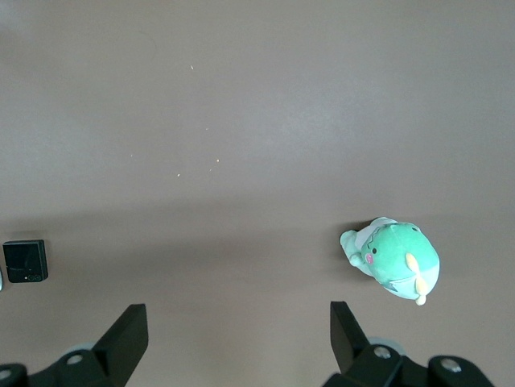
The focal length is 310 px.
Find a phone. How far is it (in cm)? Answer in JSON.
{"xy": [25, 261], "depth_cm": 61.7}
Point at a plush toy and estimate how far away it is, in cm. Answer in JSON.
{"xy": [395, 258], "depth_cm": 43.6}
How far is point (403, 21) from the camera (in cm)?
56.0
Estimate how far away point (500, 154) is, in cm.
58.6
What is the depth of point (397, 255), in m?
0.435
